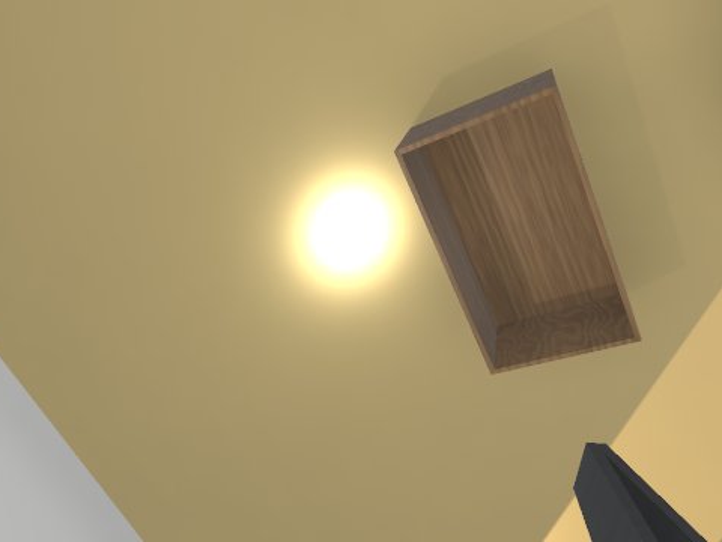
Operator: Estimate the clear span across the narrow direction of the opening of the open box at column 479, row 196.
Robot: 2.1 inches
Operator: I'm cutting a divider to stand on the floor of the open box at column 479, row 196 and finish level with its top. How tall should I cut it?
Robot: 1.3 inches
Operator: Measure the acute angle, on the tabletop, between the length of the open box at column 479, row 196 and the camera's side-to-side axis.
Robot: 65 degrees
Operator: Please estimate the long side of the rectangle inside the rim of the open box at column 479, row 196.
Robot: 3.7 inches
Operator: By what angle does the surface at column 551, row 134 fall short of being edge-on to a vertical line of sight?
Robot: 90 degrees
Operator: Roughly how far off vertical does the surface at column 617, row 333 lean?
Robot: 1 degree
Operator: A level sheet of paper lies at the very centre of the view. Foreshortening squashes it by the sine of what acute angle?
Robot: 61 degrees
